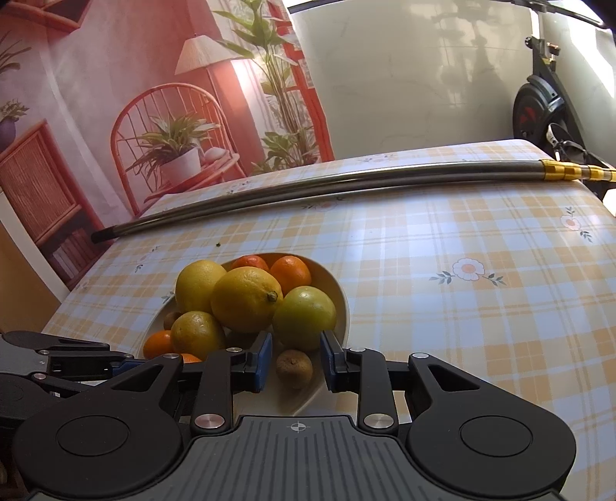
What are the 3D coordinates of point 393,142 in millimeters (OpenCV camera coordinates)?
(496, -650, 1305)

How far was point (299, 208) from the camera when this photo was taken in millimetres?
408

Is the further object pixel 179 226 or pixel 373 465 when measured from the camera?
pixel 179 226

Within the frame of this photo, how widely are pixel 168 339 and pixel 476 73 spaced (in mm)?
1571

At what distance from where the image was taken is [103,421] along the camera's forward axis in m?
0.049

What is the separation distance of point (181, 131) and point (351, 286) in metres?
0.818

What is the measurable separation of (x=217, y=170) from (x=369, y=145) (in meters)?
0.828

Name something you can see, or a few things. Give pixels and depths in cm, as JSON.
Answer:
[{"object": "plate", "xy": [343, 305], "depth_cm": 20.9}, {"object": "checked tablecloth", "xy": [462, 328], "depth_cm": 18.8}, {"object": "metal pole", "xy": [347, 183], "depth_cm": 38.5}, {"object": "green fruit", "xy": [304, 318], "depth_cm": 19.5}]

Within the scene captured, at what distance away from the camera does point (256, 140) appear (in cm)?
100.3

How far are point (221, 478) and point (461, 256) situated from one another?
26.9cm

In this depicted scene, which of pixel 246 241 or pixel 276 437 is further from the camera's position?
pixel 246 241

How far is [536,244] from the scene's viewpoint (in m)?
0.214

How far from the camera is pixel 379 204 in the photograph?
352 millimetres

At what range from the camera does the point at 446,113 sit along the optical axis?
3.704ft

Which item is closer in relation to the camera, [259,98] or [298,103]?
[259,98]

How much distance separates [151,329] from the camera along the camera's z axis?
25.9 centimetres

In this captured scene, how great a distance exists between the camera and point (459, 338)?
183 millimetres

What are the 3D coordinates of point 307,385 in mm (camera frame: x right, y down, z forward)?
(8, 80, 188)
